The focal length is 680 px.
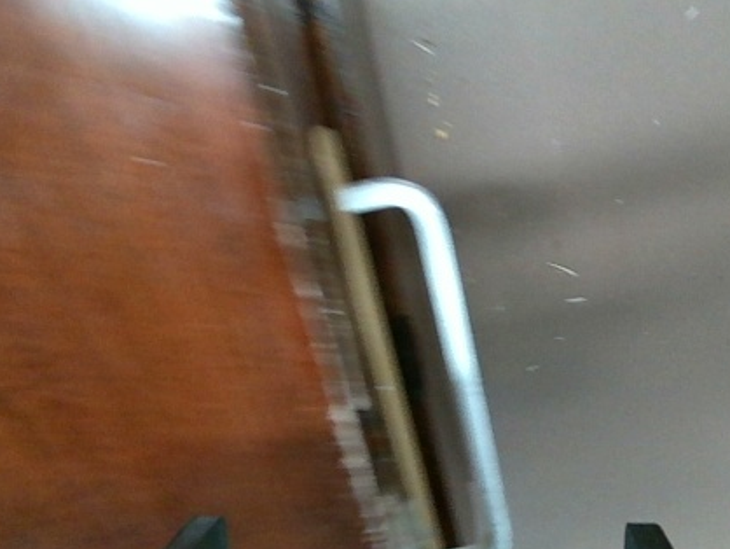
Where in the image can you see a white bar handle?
(451, 361)

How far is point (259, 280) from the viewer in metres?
0.185

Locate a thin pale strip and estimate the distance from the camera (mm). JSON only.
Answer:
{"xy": [376, 361], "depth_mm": 215}

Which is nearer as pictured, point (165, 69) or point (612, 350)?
point (165, 69)

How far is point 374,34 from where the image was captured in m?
0.363

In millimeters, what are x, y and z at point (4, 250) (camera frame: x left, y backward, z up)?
(94, -190, 6)

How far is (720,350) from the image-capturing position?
39.3 centimetres

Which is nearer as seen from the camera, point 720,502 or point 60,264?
point 60,264

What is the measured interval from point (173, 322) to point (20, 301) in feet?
0.135

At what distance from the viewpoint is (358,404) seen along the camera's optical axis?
0.655 ft

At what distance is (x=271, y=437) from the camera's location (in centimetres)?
19.9

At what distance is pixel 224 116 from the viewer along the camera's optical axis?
174 millimetres

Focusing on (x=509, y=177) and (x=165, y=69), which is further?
(x=509, y=177)

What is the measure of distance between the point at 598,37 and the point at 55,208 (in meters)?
0.282

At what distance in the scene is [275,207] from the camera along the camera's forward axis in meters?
0.179

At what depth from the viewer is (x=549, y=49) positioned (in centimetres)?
35.5

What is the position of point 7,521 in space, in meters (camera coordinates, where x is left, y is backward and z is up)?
(0.108, -0.215, -0.076)

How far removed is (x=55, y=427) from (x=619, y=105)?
0.306m

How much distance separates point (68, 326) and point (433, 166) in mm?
233
